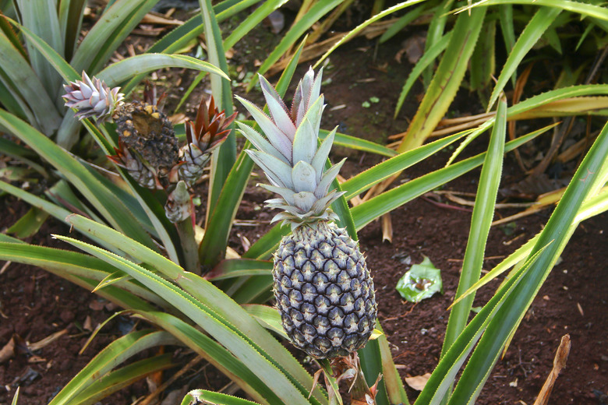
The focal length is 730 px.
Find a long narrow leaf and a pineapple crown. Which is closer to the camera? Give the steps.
Long narrow leaf: pixel (479, 226), depth: about 82.0 cm
Pineapple crown: pixel (295, 153), depth: about 66.6 cm
Compare the depths: 66.6 < 82.0
Closer: pineapple crown
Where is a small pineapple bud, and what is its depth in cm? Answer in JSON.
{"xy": [203, 139], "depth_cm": 77.3}
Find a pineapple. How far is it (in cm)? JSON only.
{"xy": [315, 240], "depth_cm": 67.4}
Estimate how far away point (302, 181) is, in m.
0.67
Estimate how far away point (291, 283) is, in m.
0.67
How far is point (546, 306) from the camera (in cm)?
101.9
